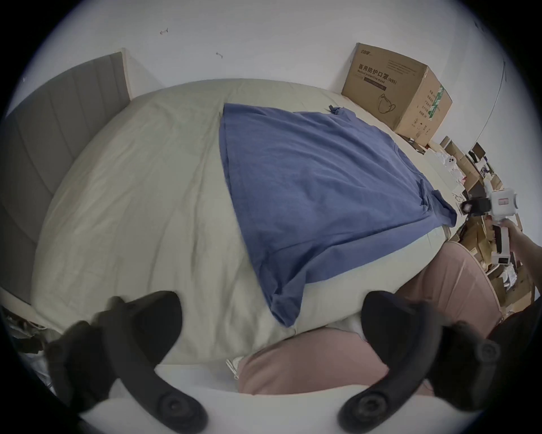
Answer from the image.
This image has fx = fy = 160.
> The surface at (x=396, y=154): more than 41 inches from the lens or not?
no
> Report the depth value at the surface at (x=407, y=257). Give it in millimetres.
211 millimetres or so.
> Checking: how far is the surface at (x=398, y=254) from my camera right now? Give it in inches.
The surface at (x=398, y=254) sits about 8.3 inches away.
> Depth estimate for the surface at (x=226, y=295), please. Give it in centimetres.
15.0 centimetres from the camera.
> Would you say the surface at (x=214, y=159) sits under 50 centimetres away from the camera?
yes
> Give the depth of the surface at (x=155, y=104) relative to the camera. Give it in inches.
It's 16.9 inches away.
